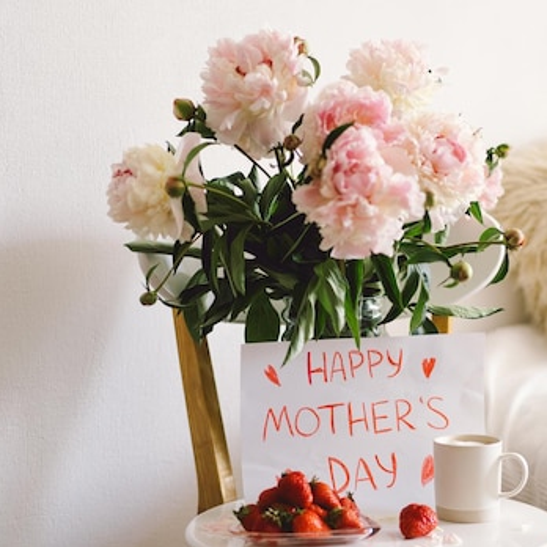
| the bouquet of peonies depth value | 5 ft. |
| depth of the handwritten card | 6 ft. |
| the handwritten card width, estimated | 1 ft. |
